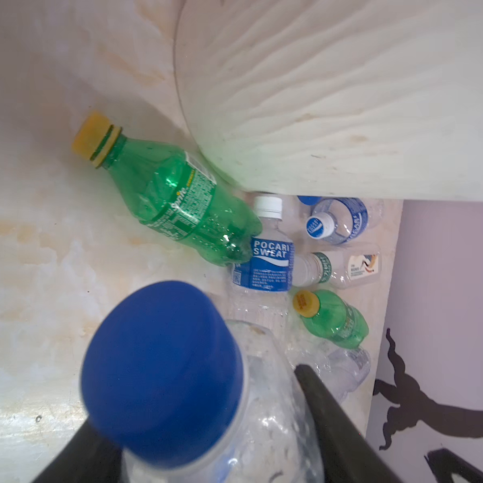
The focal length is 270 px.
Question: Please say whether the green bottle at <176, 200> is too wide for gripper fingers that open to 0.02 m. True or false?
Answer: true

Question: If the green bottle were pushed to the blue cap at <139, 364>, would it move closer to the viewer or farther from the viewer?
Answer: closer

